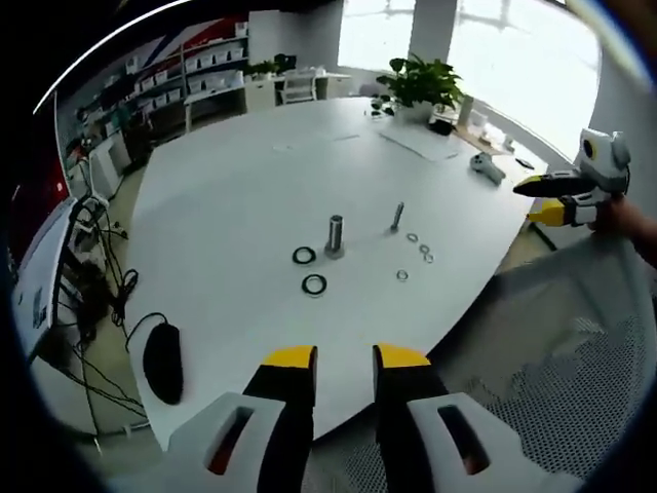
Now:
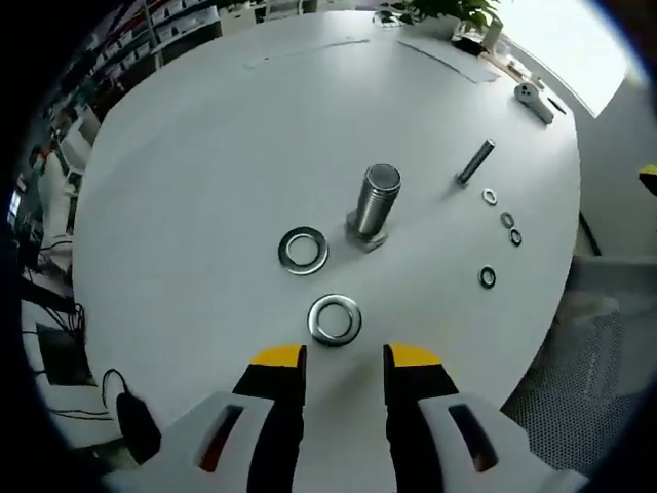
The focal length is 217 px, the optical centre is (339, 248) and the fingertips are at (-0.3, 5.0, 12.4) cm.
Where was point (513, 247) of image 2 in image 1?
[426, 263]
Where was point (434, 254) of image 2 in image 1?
[369, 262]
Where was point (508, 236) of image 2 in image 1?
[423, 257]
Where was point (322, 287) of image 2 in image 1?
[309, 271]
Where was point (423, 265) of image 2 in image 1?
[362, 266]
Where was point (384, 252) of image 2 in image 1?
[342, 259]
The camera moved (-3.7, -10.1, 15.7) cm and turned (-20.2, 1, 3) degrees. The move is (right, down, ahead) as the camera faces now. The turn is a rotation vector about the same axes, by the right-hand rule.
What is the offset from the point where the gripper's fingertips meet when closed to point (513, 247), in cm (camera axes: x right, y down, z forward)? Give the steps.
In image 1: (426, 263)
Lens distortion: too large to triangulate
Depth ≈ 16.6 cm
Right of the camera ≈ 17.5 cm
Down from the camera ≈ -0.2 cm
Offset = (right, down, depth) - fingertips = (17.5, -0.2, 16.6) - (-0.3, 5.0, 12.4) = (17.8, -5.2, 4.2) cm
Between the fingers? no
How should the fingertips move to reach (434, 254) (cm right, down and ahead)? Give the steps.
In image 1: (369, 262)
Lens distortion: small
With the camera's turn undone = (369, 262) rotated by (20.2, -1, -3) degrees = (365, 182)
Disparity in y = 182 - 254 = -72 px
Pixels from centre = 182 - 248 = -66 px
Depth = (focal length * move down - pixels from centre * move ahead) / disparity = (217 * (-10.1) - (-66) * 15.7) / (-72) = (-2191.7 - (-1036.2)) / (-72) = -1155.5 / (-72) = 16.0 cm
Right of the camera ≈ 7.5 cm
Down from the camera ≈ 0.4 cm
Offset = (right, down, depth) - fingertips = (7.5, 0.4, 16.0) - (-0.3, 5.0, 12.4) = (7.8, -4.6, 3.6) cm
Between the fingers? no
